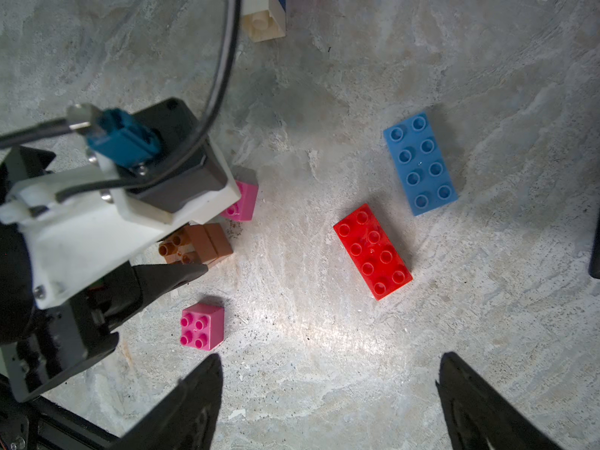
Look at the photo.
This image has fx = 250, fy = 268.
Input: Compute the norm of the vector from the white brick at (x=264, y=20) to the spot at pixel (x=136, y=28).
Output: around 0.146m
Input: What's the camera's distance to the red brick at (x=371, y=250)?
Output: around 0.183m
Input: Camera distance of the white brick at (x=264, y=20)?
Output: around 0.200m
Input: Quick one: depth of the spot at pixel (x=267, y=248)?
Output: around 0.232m
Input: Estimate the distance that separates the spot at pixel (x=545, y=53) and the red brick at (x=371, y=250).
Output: around 0.173m
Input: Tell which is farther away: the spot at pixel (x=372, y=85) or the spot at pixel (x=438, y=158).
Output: the spot at pixel (x=372, y=85)
